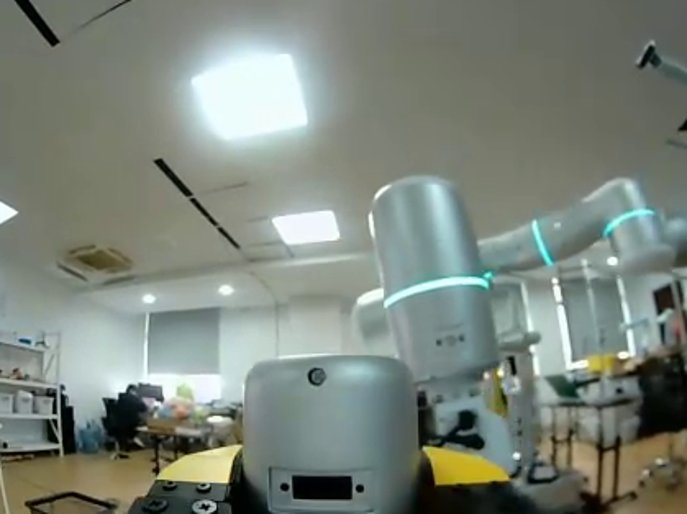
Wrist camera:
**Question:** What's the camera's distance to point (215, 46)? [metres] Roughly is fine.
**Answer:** It's 1.56m away.

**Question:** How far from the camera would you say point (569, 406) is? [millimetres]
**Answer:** It's about 1773mm away.

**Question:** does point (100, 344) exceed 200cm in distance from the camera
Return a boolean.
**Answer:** True

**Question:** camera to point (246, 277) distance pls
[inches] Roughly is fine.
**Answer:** Around 176in.

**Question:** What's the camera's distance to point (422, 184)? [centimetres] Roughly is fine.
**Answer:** Approximately 31cm.

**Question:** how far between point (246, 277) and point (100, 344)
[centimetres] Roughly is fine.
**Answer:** About 280cm, straight-line.

